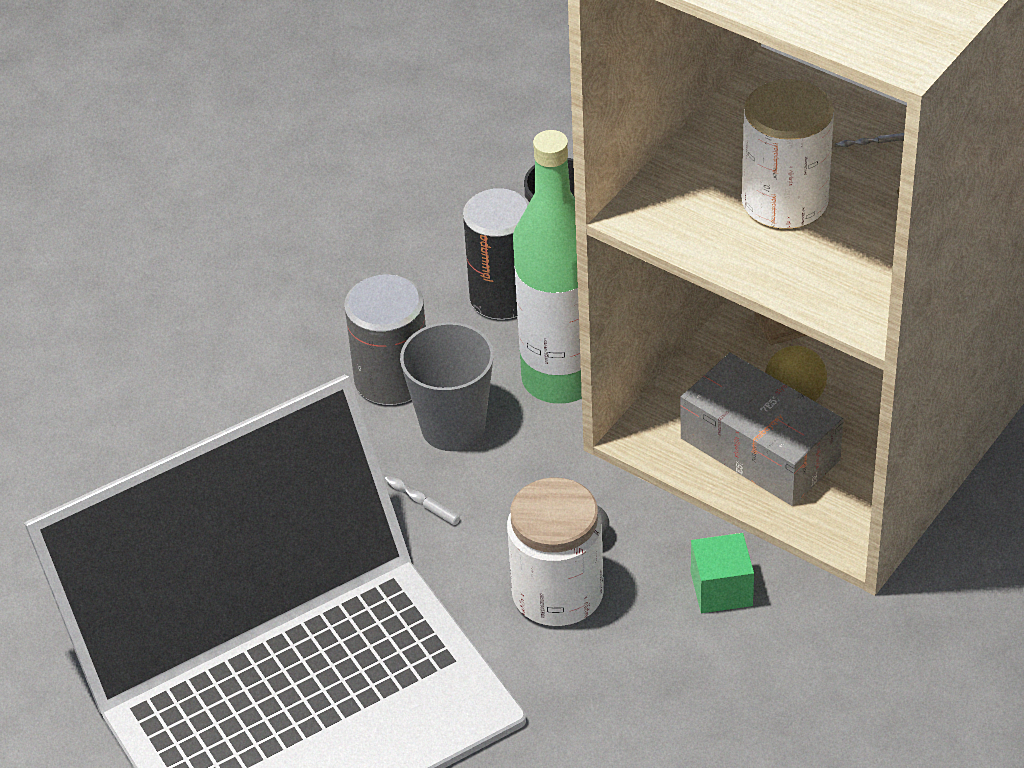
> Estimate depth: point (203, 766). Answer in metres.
2.23 meters
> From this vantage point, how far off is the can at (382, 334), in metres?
2.45 meters
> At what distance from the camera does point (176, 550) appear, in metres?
2.27 meters
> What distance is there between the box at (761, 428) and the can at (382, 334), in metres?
0.36 meters
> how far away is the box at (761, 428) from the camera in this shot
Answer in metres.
2.39 meters
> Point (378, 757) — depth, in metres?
2.23 meters
